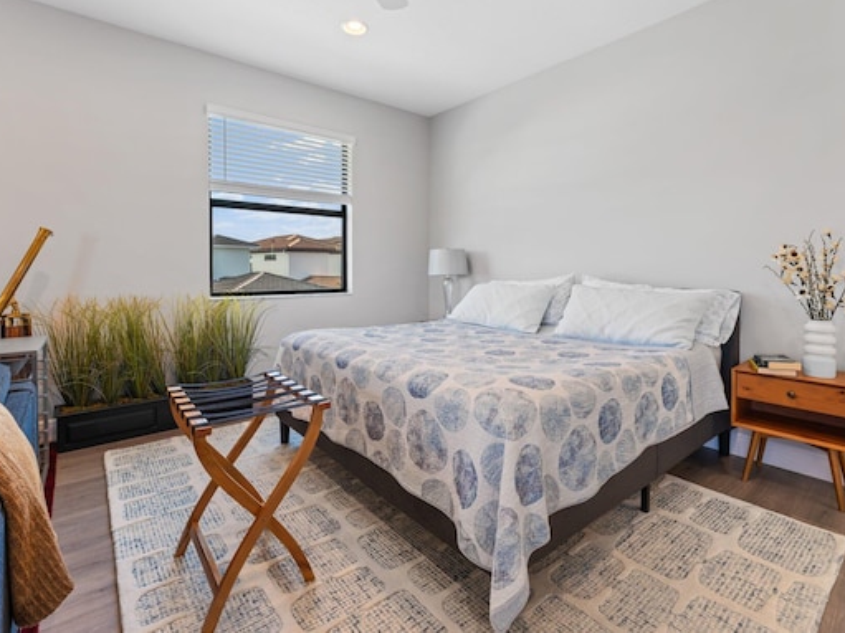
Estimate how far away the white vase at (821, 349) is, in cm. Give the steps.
Edges: (819, 320), (819, 378)
True span: about 27.5 cm
Apparent span = 378 - 320 = 58 px
Focal length: about 450 px
Depth = focal length * true span / apparent span = 450 * 27.5 / 58 = 213.4 cm
